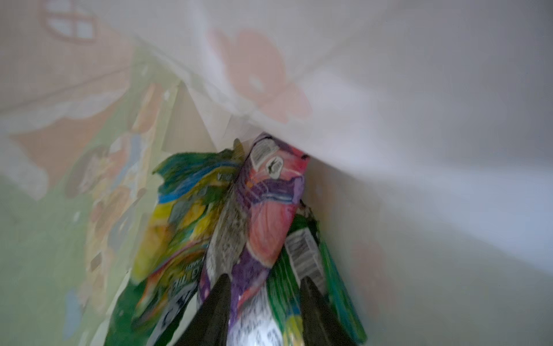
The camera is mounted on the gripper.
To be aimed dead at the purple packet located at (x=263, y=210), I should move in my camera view up.
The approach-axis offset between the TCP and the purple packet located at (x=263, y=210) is 0.032 meters.
